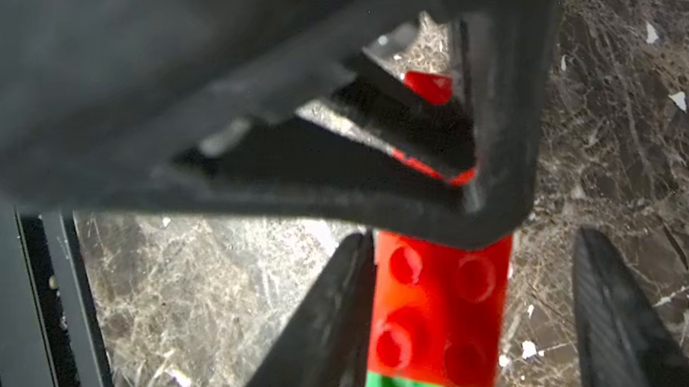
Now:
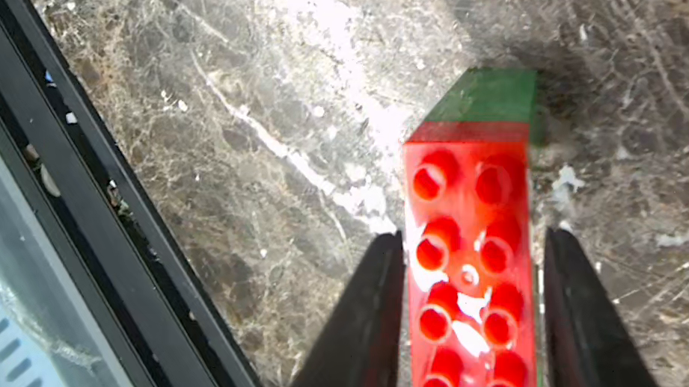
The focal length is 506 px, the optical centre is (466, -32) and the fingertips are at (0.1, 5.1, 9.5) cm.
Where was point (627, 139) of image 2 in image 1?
[585, 179]
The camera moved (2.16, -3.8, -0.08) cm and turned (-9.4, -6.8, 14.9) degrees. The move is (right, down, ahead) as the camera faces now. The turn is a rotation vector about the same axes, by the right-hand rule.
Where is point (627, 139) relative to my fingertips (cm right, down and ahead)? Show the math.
Match in image 1: (585, 179)
Lens distortion: small
Without the rotation = (585, 179) rotated by (9.4, 6.8, -14.9) degrees = (683, 50)
Shift in y = 50 − 139 = -89 px
Pixels from centre = 50 − (-32) = 82 px
Depth = (focal length × move down − pixels from centre × move ahead) ÷ shift = (506 × (-3.8) − 82 × (-0.08)) ÷ (-89) = (-1922.8 − (-6.56)) ÷ (-89) = -1916.24 ÷ (-89) = 21.5 cm
Right of the camera ≈ 6.9 cm
Down from the camera ≈ 6.8 cm
Offset = (right, down, depth) − fingertips = (6.9, 6.8, 21.5) − (0.1, 5.1, 9.5) = (6.8, 1.7, 12.0) cm
Would closing now pinch that exact spot? no
